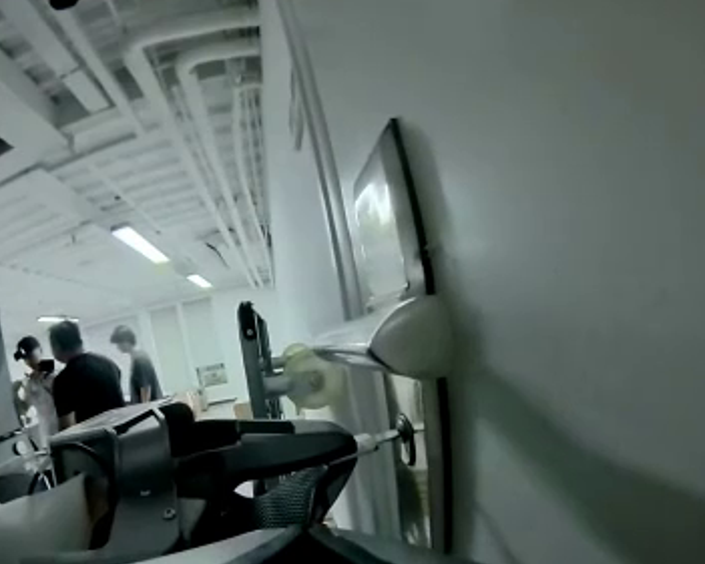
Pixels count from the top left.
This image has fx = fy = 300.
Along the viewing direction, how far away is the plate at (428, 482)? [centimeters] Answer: Somewhere near 16.7 centimeters.
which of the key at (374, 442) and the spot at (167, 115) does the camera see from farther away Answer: I'd go with the spot at (167, 115).
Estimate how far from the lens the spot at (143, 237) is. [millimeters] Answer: Its depth is about 2622 millimeters.
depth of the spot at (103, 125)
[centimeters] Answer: Maybe 130.4 centimeters.
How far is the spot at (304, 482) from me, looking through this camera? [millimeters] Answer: That's 152 millimeters.
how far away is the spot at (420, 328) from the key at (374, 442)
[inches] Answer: Somewhere around 5.6 inches.
